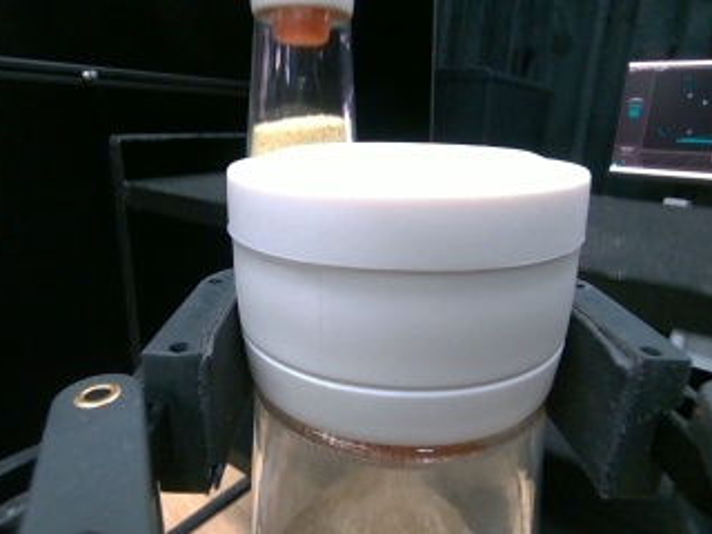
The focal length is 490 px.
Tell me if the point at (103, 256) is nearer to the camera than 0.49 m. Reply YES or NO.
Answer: NO
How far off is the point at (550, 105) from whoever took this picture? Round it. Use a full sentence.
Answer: The camera's distance to the point at (550, 105) comes out to 2.3 m.
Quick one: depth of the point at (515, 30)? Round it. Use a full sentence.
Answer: Along the camera's viewing axis, the point at (515, 30) is 2.4 m out.
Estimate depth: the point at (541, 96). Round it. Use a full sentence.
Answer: The point at (541, 96) has a depth from the camera of 2.2 m.
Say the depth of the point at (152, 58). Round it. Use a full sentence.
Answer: As far as I can tell, the point at (152, 58) is 1.1 m from the camera.
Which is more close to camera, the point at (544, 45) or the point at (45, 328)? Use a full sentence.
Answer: The point at (544, 45) and the point at (45, 328) differ in depth, and the closer of them is the point at (45, 328).
